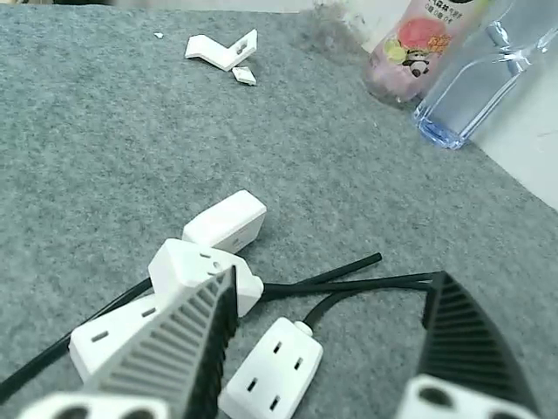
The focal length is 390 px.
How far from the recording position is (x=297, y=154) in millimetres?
262

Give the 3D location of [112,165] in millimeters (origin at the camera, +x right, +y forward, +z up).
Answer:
(-86, 206, 24)

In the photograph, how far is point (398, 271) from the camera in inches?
9.20

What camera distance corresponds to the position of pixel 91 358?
134 mm

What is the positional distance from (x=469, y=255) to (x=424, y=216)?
38 millimetres

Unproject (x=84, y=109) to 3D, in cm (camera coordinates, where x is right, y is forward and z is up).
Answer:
(-10.8, 22.0, 5.7)

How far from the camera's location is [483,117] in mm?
322

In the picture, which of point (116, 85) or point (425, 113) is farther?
point (425, 113)

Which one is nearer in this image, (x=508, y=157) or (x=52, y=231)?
(x=52, y=231)

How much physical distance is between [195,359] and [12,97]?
195mm

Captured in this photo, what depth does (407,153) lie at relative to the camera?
12.24 inches

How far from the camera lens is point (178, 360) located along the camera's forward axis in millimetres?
86

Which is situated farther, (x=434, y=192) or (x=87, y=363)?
(x=434, y=192)

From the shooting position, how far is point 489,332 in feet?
0.307

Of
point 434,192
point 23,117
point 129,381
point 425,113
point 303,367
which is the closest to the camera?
point 129,381

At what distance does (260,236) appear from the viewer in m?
0.212

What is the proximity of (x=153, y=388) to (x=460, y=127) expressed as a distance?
32.9 cm

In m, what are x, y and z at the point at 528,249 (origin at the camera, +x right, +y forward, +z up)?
(0.187, 0.293, -0.028)

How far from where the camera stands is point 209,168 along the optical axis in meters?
0.228

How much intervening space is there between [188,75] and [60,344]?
189 millimetres

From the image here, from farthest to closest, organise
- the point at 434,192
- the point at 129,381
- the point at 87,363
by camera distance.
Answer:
the point at 434,192 > the point at 87,363 > the point at 129,381

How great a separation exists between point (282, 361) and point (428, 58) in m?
0.269

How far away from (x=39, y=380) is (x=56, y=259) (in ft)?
0.162
